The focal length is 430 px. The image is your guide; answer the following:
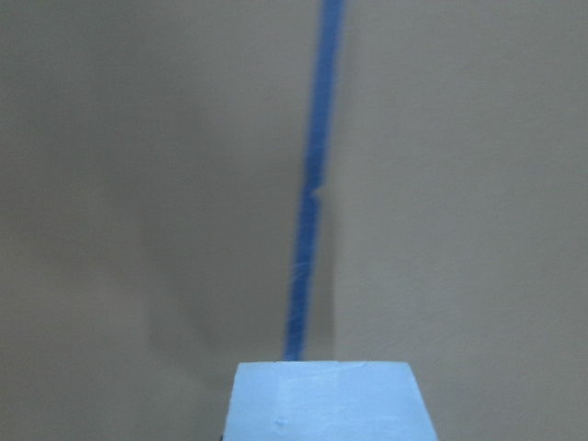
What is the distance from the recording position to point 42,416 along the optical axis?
0.21m

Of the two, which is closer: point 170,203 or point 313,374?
point 313,374

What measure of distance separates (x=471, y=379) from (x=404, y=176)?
0.371 feet

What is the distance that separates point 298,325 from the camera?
20.6 centimetres

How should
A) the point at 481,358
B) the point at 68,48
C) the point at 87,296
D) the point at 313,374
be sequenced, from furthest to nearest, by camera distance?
the point at 481,358
the point at 87,296
the point at 68,48
the point at 313,374

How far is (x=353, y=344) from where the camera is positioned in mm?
211

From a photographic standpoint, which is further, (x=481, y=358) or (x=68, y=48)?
(x=481, y=358)

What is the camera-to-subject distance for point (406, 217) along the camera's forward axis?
0.20 metres

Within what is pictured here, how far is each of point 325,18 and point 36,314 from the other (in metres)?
0.18

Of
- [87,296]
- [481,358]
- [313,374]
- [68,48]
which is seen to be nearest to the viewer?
[313,374]

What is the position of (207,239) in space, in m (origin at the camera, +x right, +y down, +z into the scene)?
(-0.040, 0.008, 0.195)

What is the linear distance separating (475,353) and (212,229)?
146 mm

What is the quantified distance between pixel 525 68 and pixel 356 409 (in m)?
0.16

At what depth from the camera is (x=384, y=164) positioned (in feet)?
0.64

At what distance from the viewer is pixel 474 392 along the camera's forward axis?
222 mm

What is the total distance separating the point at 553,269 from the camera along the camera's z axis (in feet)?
0.69

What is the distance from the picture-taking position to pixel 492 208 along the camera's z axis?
0.20m

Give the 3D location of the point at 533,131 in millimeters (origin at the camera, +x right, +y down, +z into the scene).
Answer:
(110, -42, 195)

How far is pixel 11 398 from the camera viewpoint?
20.3 cm

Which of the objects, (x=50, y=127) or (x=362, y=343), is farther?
(x=362, y=343)

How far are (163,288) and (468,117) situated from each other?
0.16m

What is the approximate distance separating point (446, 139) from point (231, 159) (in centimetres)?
9.7

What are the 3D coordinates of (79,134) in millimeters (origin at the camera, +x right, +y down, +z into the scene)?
(-91, -37, 181)
